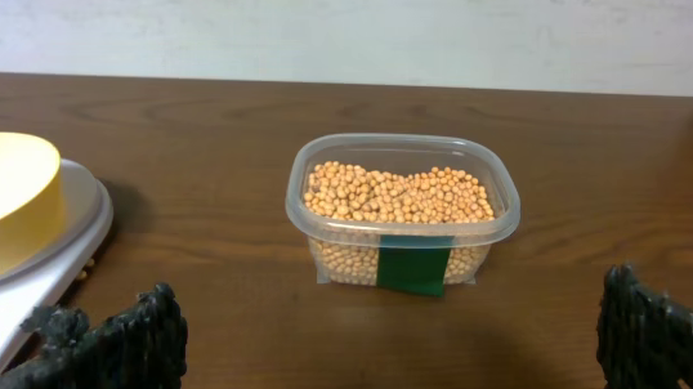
- L/R of the yellow scoop located at (17, 183) w.r.t. gripper: Left.
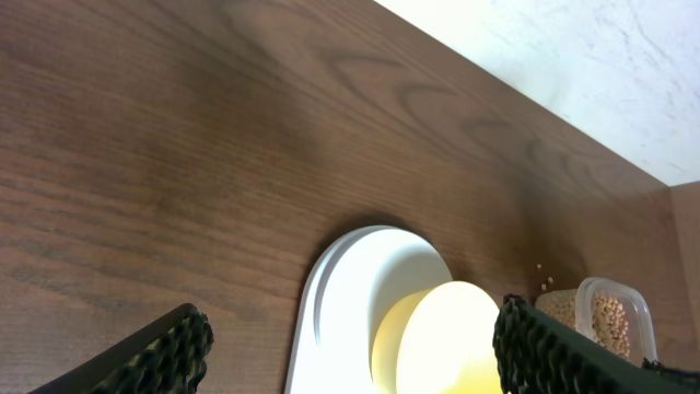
- L/R of the scale located at (380, 264) w.r.t. gripper: Right.
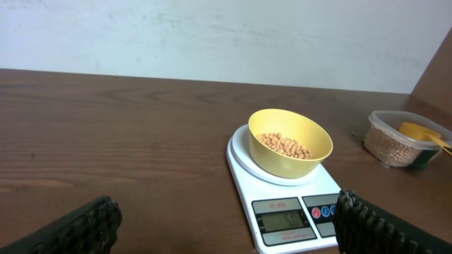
- L/R of the bowl located at (270, 120) w.r.t. gripper: Right.
